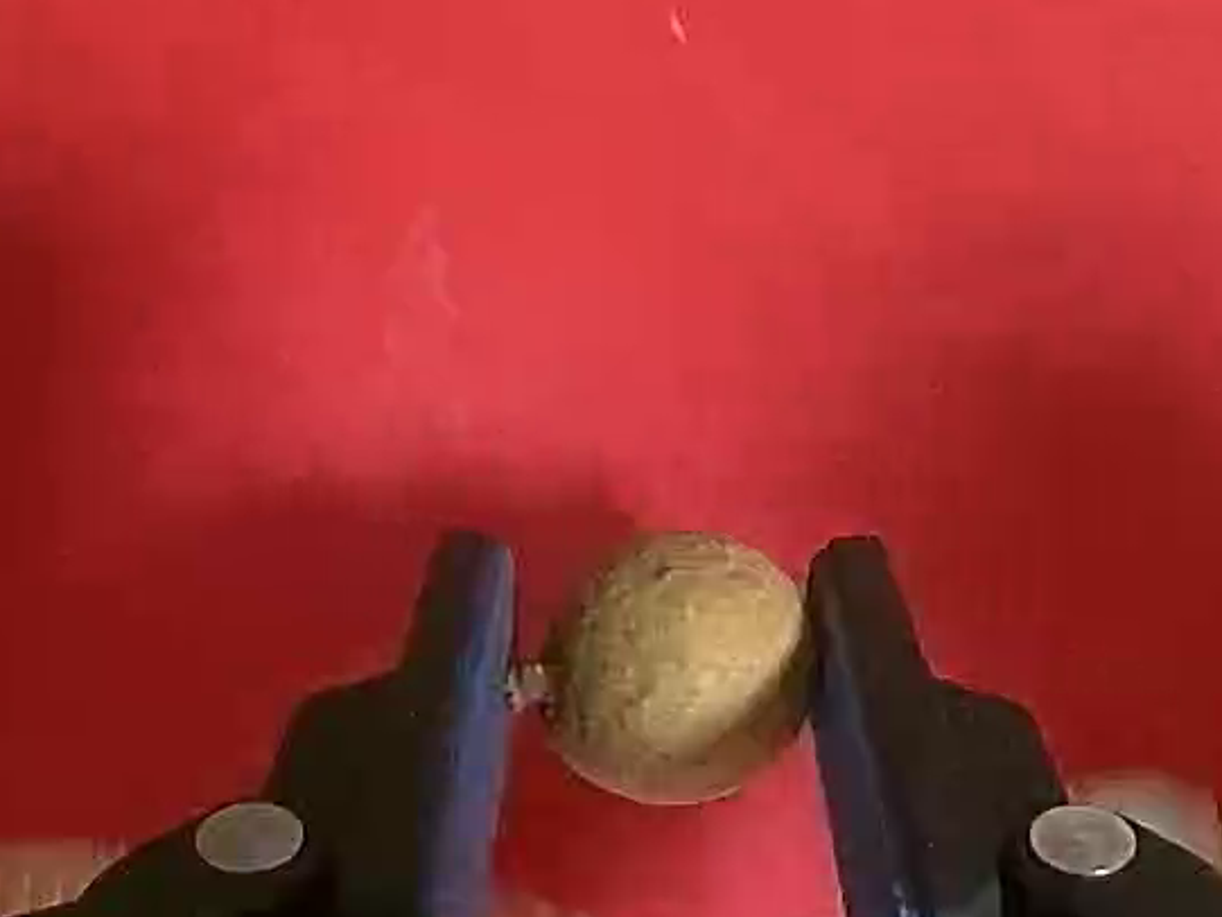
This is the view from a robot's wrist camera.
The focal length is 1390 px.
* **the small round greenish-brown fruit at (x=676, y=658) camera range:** 10.4 cm.
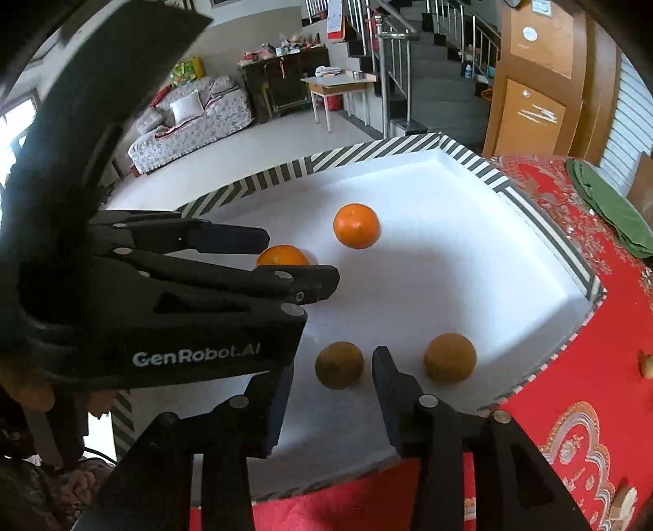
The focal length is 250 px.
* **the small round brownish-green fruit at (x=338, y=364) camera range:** 11.6 cm.
